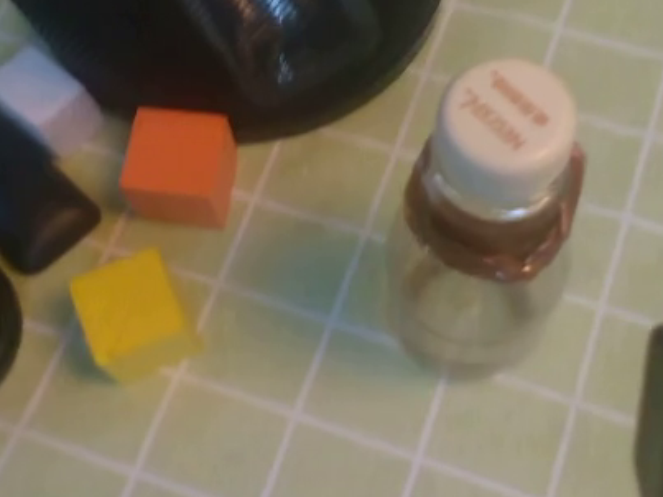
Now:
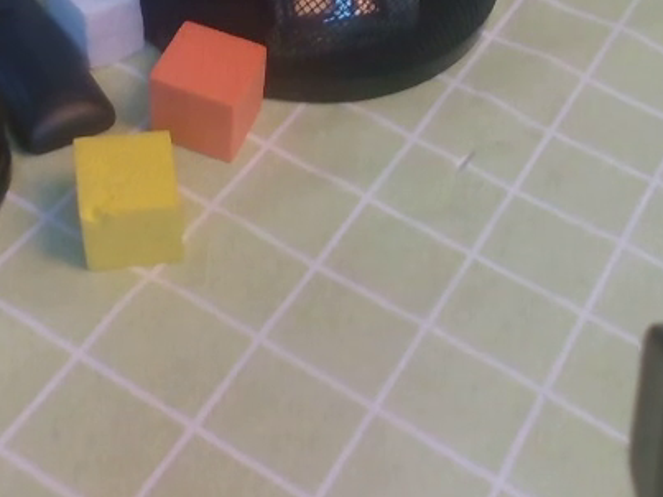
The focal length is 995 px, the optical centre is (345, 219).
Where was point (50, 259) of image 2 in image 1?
[82, 379]
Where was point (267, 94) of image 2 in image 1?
[240, 143]
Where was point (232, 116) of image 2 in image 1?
[211, 203]
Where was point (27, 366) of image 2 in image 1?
out of view
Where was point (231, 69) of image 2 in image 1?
[197, 157]
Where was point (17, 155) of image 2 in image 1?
[19, 280]
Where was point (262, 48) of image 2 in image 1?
[223, 118]
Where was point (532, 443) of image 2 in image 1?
[571, 459]
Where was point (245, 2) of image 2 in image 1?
[196, 77]
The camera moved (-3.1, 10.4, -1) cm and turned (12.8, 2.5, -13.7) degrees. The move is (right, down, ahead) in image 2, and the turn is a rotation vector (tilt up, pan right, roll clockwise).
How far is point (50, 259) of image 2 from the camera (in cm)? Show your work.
Match in image 1: (82, 379)
Lens distortion: small
Without the rotation = (82, 379) rotated by (-12.8, -2.5, 13.7) degrees = (-42, 542)
Parallax in y = 542 - 259 = 283 px
Pixels from centre = 542 - 219 = 323 px
Depth = (focal length * move down - pixels from centre * move ahead) / parallax = (995 * 10.4 - 323 * (-1)) / 283 = (10348 - (-323)) / 283 = 10671 / 283 = 37.7 cm
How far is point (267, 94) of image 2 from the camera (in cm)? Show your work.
Match in image 1: (240, 143)
Lens distortion: small
Without the rotation = (240, 143) rotated by (-12.8, -2.5, 13.7) degrees = (190, 336)
Parallax in y = 336 - 94 = 242 px
Pixels from centre = 336 - 219 = 117 px
Depth = (focal length * move down - pixels from centre * move ahead) / parallax = (995 * 10.4 - 117 * (-1)) / 242 = (10348 - (-117)) / 242 = 10465 / 242 = 43.2 cm
